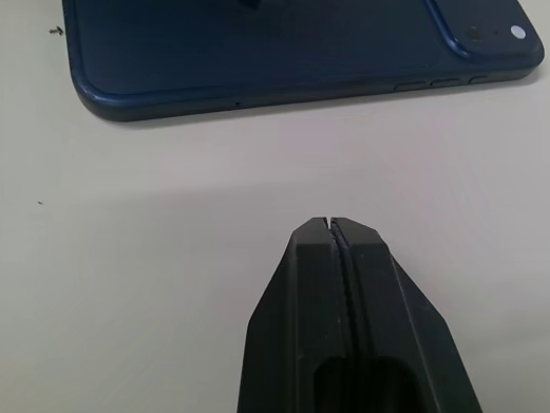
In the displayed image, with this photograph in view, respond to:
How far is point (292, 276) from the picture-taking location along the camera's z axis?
0.227ft

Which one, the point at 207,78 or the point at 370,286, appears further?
the point at 207,78

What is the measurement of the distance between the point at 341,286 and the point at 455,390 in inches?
0.88

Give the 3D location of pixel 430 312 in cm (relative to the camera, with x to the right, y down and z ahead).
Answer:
(2.5, 1.7, 6.6)

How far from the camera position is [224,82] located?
135mm

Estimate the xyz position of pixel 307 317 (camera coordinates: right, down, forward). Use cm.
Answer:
(0.5, 1.6, 6.1)

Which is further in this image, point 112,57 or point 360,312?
point 112,57

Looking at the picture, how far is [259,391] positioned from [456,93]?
0.504ft

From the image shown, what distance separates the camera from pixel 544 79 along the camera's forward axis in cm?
18.2

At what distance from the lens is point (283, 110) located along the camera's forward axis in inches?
5.72

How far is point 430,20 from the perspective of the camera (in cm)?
16.6

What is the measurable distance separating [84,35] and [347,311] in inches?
4.76

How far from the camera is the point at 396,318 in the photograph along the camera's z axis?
0.203ft

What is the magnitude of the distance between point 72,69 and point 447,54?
135 millimetres

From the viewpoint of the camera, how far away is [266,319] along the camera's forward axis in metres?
0.066

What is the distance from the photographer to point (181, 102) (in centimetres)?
13.2

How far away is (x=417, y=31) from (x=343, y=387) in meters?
0.148

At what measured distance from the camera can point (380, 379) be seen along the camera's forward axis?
5.7 cm

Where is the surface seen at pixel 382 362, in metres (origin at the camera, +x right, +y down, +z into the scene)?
(0.015, 0.021, 0.056)
